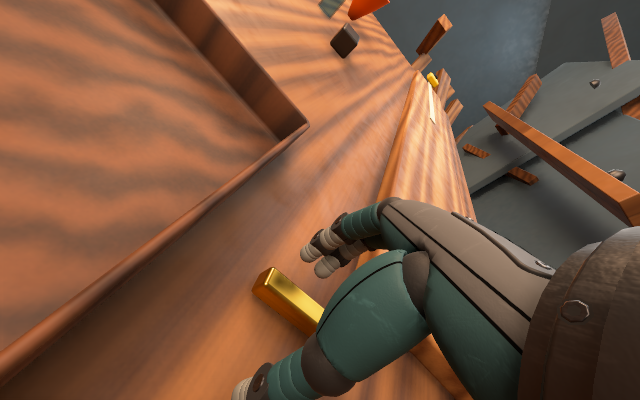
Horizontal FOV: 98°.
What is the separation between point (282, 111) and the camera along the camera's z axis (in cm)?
25.1

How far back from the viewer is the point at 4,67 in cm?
13.4

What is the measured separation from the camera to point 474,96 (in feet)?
9.671

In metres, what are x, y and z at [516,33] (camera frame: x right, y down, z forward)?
(1.820, -1.542, 2.602)

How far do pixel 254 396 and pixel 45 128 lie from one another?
0.500 feet

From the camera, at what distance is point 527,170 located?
1567mm

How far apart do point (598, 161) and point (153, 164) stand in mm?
1746

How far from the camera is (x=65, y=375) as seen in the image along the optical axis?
102 mm

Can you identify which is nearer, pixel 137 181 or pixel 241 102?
pixel 137 181

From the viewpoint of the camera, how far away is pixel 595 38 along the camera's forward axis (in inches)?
96.75

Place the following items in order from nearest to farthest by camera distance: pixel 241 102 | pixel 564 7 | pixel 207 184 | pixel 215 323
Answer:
pixel 215 323 → pixel 207 184 → pixel 241 102 → pixel 564 7

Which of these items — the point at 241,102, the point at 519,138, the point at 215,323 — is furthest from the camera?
the point at 519,138

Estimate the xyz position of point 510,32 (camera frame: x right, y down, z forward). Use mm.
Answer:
(1771, -1557, 2612)

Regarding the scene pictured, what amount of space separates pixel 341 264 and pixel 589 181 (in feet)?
3.631

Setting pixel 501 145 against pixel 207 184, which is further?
pixel 501 145

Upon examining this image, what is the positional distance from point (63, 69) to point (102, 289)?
139 mm

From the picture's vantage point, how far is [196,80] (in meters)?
0.227

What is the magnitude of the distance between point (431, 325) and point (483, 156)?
2.073 m

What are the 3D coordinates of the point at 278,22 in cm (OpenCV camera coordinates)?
(-6.5, -27.7, 43.9)

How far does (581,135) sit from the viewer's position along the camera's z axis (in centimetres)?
147.7

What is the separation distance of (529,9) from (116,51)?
3.446m

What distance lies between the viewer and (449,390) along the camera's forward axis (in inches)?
10.18

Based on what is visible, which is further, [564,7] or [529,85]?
[564,7]
